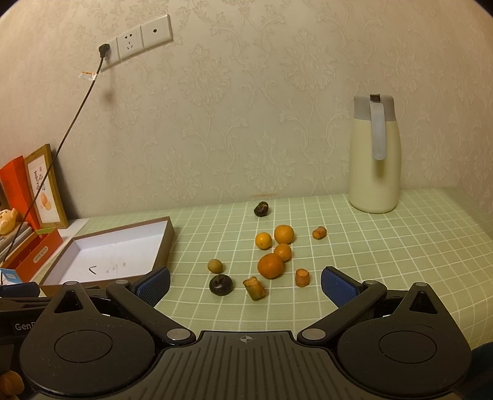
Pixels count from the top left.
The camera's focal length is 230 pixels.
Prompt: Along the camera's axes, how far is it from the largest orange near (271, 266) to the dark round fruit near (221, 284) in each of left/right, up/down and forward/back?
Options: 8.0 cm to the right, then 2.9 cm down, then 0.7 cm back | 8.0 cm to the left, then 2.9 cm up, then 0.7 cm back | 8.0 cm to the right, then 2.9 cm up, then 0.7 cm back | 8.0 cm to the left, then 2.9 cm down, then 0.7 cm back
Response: 8.0 cm to the left, then 2.9 cm down, then 0.7 cm back

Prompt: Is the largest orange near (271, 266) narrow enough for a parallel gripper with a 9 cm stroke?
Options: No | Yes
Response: Yes

